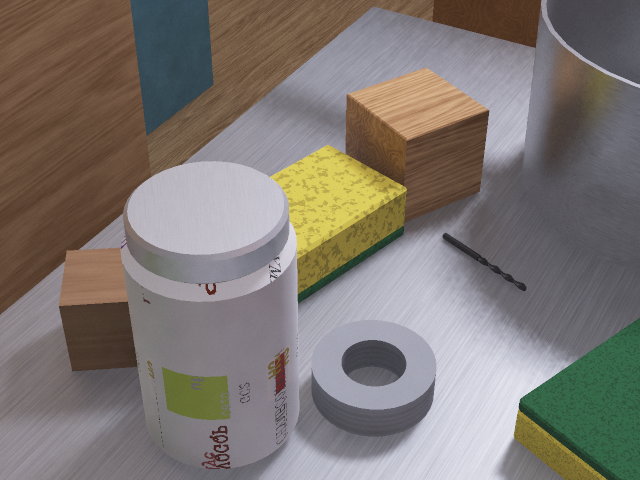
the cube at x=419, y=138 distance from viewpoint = 59.8 cm.
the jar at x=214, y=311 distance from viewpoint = 41.8 cm.
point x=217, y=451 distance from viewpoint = 47.0 cm.
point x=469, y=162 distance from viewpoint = 63.5 cm.
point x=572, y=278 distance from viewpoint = 59.2 cm.
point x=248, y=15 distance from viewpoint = 259.0 cm.
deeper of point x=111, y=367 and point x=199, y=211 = Point x=111, y=367.
